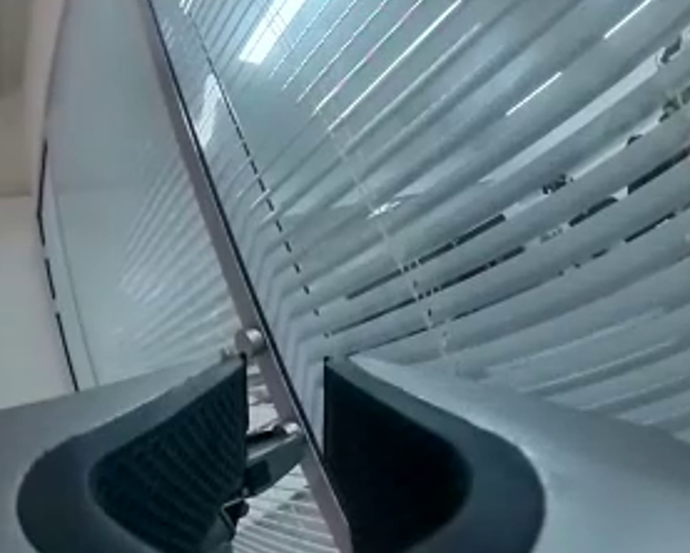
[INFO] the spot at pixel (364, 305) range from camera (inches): 11.2
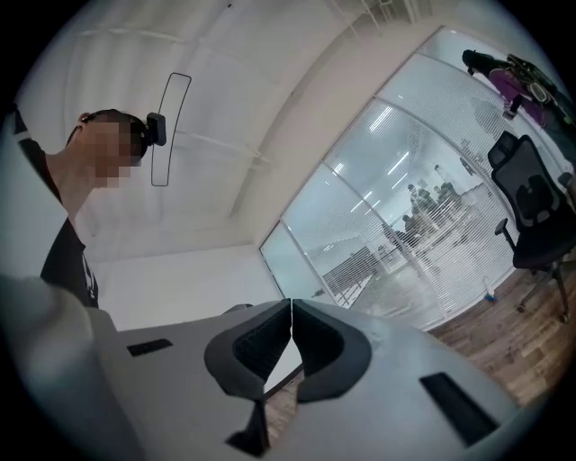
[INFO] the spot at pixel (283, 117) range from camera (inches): 63.7
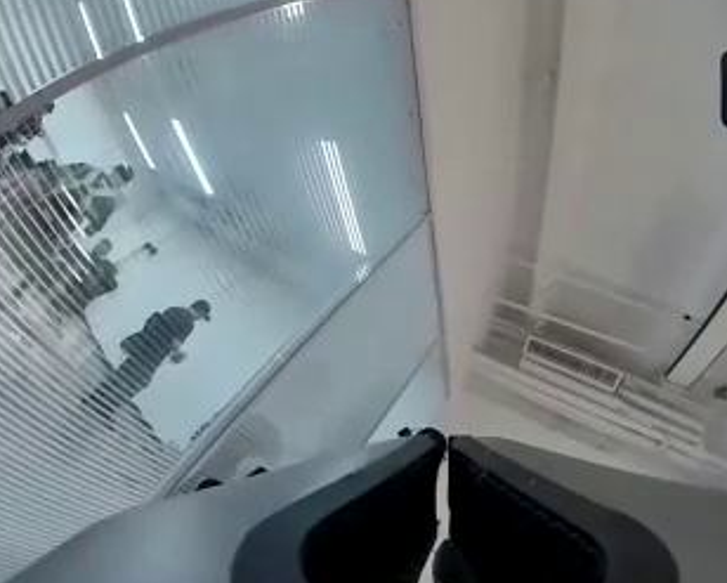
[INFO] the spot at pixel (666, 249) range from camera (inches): 63.0
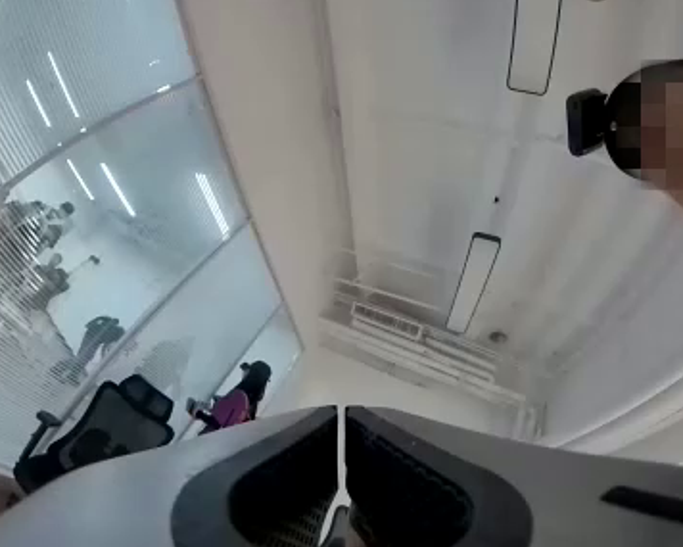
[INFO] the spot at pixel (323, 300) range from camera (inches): 127.4
